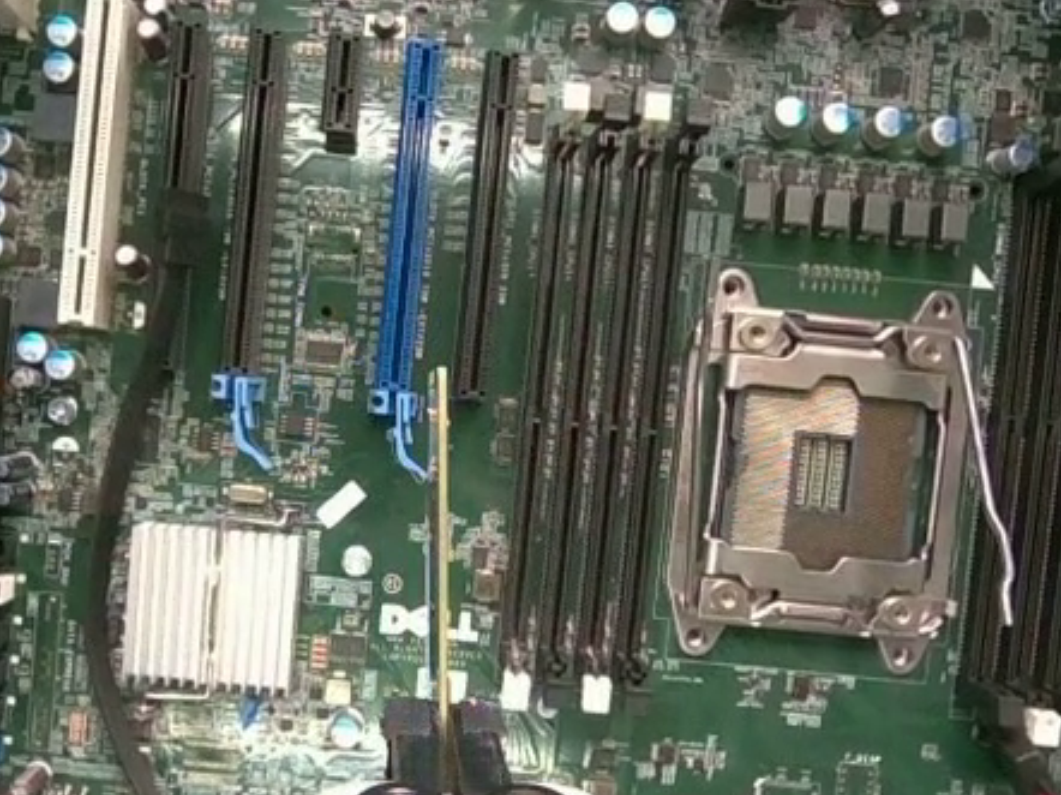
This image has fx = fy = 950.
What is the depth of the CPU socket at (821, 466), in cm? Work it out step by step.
Real size ≈ 8.3 cm
Edge pixels: (806, 630), (835, 317)
Apparent size = √((835 - 806)² + (630 - 317)²) = 314 px
Distance = focal length · real size / apparent size = 950 · 8.3 / 314 = 25.1 cm
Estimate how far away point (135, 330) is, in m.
0.253
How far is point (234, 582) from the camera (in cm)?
24.8
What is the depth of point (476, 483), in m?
0.254
